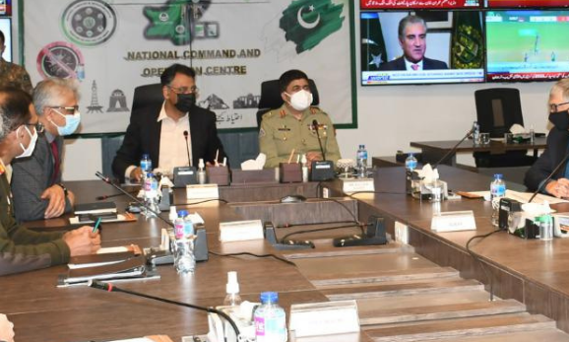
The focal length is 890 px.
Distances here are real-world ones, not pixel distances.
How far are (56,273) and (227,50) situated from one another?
17.9 ft

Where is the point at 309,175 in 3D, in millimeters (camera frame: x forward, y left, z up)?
(4867, -137, -27)

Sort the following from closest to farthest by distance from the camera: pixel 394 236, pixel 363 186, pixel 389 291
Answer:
pixel 389 291, pixel 394 236, pixel 363 186

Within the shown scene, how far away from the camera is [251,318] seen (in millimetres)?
1813

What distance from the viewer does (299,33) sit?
8.00m

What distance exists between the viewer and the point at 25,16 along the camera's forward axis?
7.61m

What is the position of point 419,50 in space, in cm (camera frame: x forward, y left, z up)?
(809, -123, 109)

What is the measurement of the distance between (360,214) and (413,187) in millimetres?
283

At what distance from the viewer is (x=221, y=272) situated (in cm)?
256

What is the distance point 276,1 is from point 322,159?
311 cm

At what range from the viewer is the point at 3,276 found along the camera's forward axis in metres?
2.61

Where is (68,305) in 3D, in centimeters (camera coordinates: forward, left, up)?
(223, 54, -34)

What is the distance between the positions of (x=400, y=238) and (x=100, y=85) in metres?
4.80

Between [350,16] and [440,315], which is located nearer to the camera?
[440,315]

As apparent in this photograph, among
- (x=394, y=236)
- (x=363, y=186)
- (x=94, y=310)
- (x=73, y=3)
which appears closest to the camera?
(x=94, y=310)

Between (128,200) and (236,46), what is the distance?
3.77 meters

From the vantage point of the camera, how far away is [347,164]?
525cm

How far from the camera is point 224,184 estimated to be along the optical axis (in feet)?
15.7

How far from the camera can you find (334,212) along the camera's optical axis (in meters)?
4.21

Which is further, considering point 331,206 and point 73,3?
point 73,3

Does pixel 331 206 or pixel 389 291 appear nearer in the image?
pixel 389 291

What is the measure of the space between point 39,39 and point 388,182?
4174 millimetres

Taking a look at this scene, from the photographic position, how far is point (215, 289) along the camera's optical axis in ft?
7.70
